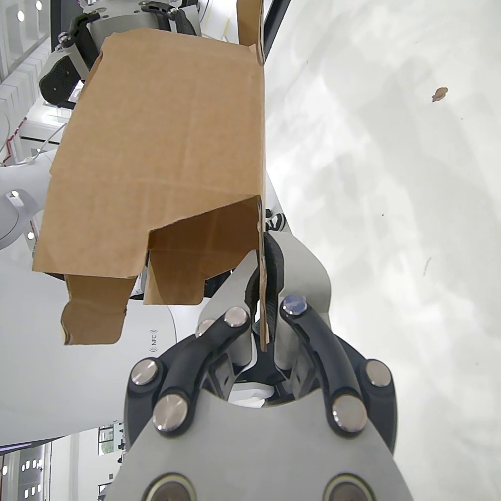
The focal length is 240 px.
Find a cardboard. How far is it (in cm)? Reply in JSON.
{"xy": [159, 163], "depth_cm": 9.7}
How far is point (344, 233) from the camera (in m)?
0.299
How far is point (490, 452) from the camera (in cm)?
15.9
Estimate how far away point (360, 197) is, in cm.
28.1
